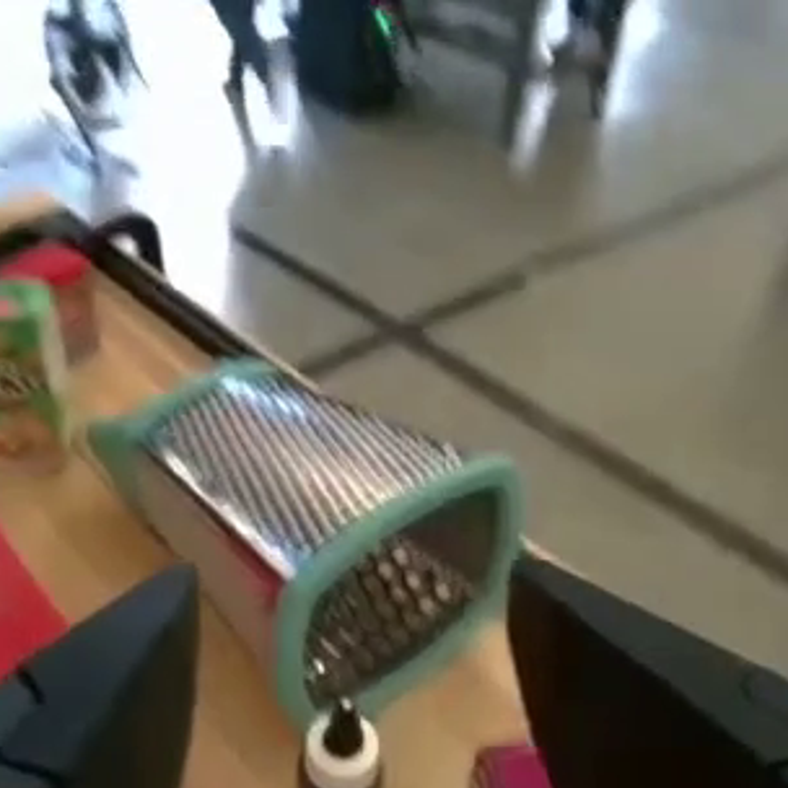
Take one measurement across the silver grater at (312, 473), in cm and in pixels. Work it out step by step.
Real span ≈ 21.1 cm
Edge pixels: (229, 363), (449, 655)
Apparent span = √((449 − 229)² + (655 − 363)²) = 366 px
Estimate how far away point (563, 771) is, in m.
0.092
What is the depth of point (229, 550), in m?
0.403
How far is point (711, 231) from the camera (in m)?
2.802
